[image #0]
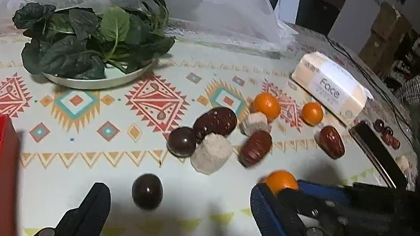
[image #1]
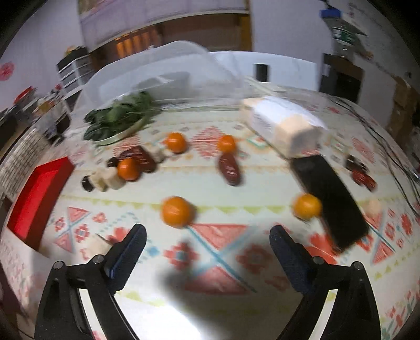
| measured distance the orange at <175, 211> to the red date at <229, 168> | 3 in |
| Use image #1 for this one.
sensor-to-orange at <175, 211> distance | 7 in |
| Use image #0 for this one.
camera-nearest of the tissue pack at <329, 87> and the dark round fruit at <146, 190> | The dark round fruit |
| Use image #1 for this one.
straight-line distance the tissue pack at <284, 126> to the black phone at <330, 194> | 5 in |
